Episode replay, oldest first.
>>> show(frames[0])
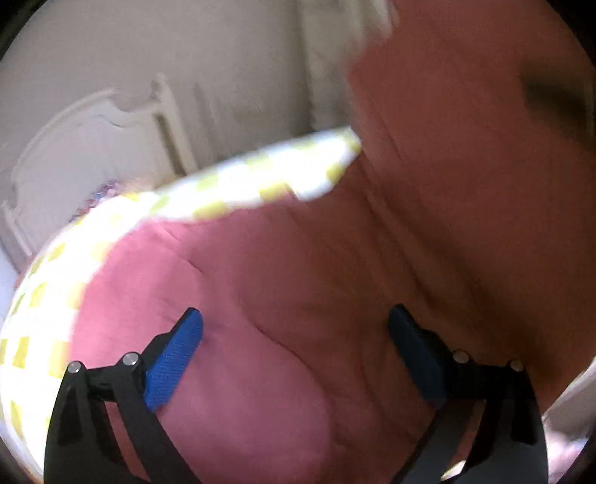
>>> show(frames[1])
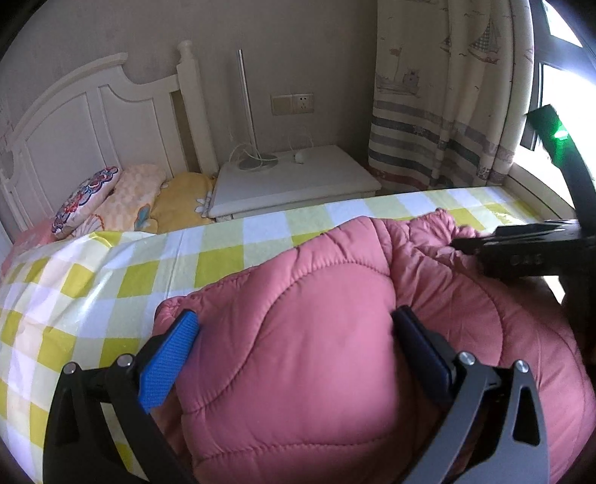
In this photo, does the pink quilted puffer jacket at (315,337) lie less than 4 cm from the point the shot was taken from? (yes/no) No.
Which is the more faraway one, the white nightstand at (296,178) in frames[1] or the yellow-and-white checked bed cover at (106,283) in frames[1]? white nightstand
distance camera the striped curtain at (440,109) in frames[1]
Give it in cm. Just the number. 48.7
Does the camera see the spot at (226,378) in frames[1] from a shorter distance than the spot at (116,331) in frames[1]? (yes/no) Yes.
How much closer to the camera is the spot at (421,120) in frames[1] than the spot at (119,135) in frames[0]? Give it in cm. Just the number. 28.3
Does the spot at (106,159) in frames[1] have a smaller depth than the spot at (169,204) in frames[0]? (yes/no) No.
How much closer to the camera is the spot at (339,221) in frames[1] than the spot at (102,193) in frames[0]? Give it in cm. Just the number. 49.4
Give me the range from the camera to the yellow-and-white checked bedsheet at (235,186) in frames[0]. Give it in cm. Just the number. 40.7
